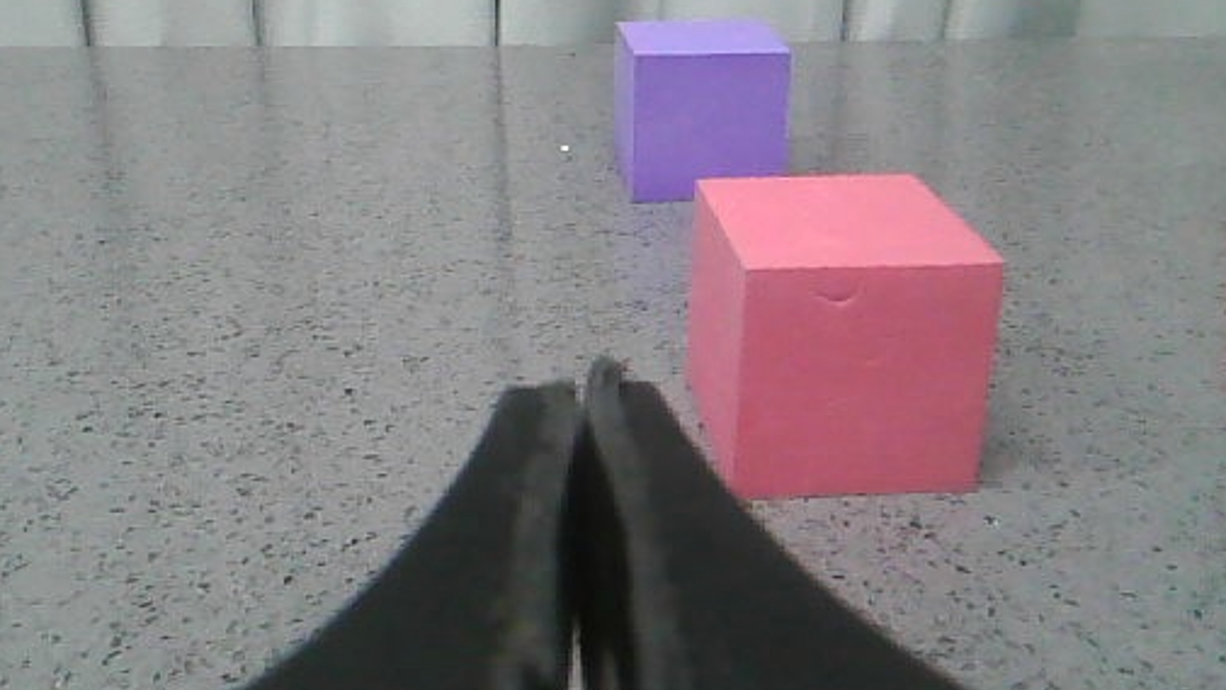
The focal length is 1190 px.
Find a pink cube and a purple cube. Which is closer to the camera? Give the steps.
Pink cube: pixel (848, 295), depth ≈ 26.8 cm
Purple cube: pixel (702, 88), depth ≈ 45.5 cm
Depths: 26.8 < 45.5
Answer: pink cube
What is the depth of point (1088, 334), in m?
0.365
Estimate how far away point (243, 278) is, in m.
0.402
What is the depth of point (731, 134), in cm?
46.3
